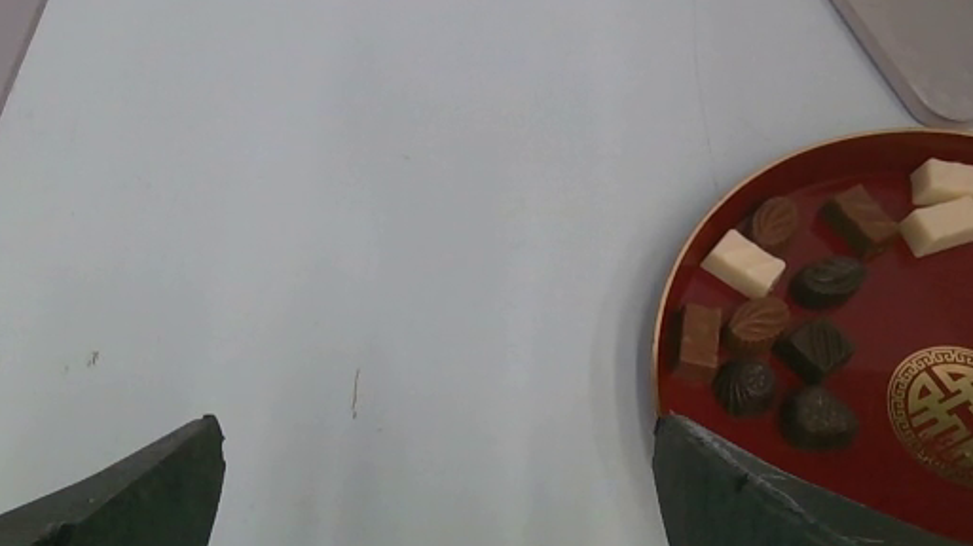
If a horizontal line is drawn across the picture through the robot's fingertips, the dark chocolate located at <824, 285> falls above it.
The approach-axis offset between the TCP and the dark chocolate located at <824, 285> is 17 cm.
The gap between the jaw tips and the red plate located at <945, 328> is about 33 cm.
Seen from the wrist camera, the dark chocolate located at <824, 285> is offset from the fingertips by 19 cm right.
